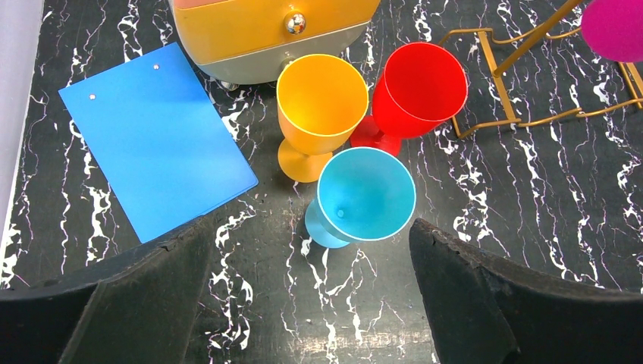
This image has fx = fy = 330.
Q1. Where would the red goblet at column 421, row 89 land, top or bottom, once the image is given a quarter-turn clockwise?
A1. bottom

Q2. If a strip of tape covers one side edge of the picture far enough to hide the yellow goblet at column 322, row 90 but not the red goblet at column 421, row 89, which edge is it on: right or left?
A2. left

